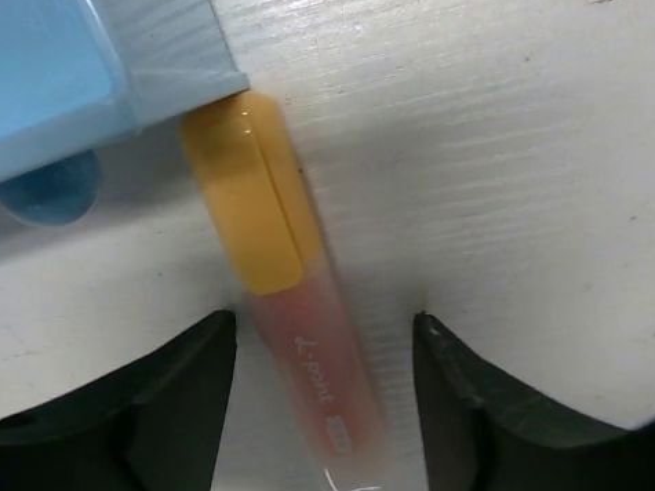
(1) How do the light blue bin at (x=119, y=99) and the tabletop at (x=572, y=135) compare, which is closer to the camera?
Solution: The light blue bin
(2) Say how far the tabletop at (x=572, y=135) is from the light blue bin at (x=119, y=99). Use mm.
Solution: 109 mm
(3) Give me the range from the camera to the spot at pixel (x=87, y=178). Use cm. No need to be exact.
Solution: 11 cm
